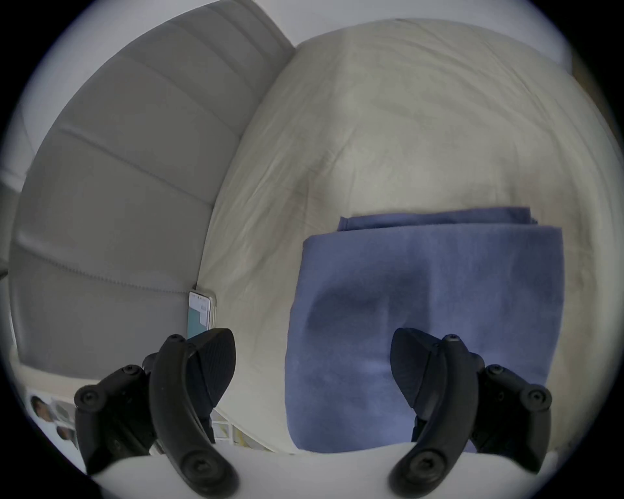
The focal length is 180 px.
### how far between point x=263, y=271 and point x=275, y=330
In mm, please. Format: JSON
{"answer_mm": 71}

### how far between point x=216, y=165 and point x=319, y=177
In mm, please. Format: JSON
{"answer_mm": 226}

### how far between point x=406, y=332 and point x=192, y=331
In mm, please. Format: JSON
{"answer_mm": 313}

### Estimate the distance between the camera and point x=216, y=165. In mm, please. Format: JSON
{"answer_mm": 302}

### Estimate depth: point x=263, y=271. In mm, please. Format: JSON
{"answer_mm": 216}

